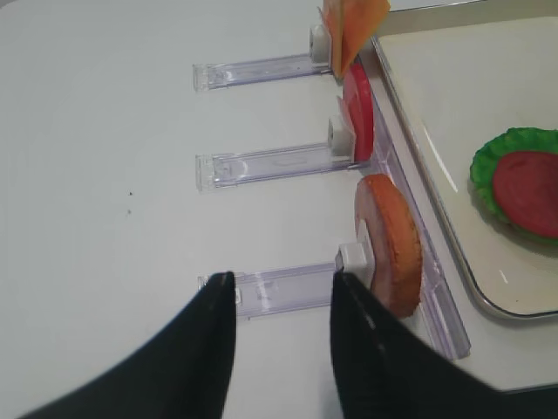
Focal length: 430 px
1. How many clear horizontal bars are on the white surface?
There are three clear horizontal bars.
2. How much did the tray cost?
Can't tell from the photo.
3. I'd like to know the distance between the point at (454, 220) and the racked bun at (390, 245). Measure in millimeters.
138 millimetres
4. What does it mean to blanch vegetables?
Boil briefly, then chill in ice water.
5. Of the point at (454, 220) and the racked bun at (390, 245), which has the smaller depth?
The racked bun at (390, 245) is closer.
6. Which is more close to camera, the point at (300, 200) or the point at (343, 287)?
The point at (343, 287) is closer to the camera.
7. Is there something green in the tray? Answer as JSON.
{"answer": "yes"}
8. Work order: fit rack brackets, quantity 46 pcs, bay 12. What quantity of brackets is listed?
The quantity listed is 46 pcs.
